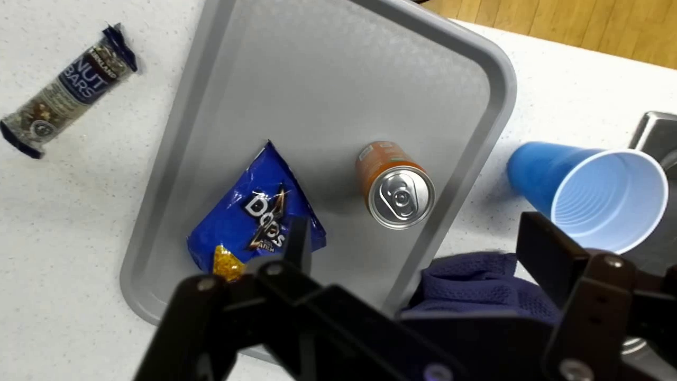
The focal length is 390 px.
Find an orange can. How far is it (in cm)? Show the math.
Pixel: (395, 184)
Edge pixels: (368, 209), (415, 162)
Apparent span = sqrt((415 - 368)**2 + (209 - 162)**2) = 66 px
Physical span ~ 5.3 cm
Depth = focal length * physical span / apparent span = 390 * 5.3 / 66 = 31.3 cm
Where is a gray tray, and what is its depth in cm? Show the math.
Pixel: (323, 75)
Edge pixels: (166, 126), (454, 217)
Apparent span = sqrt((454 - 166)**2 + (217 - 126)**2) = 302 px
Physical span ~ 30.4 cm
Depth = focal length * physical span / apparent span = 390 * 30.4 / 302 = 39.3 cm
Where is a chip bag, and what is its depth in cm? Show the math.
Pixel: (238, 234)
Edge pixels: (190, 253), (301, 191)
Apparent span = sqrt((301 - 190)**2 + (253 - 191)**2) = 127 px
Physical span ~ 12.6 cm
Depth = focal length * physical span / apparent span = 390 * 12.6 / 127 = 38.7 cm
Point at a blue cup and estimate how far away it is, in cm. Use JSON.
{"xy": [595, 188], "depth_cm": 36.3}
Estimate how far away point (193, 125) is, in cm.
38.5
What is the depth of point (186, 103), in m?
0.366
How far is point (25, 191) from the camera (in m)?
0.399
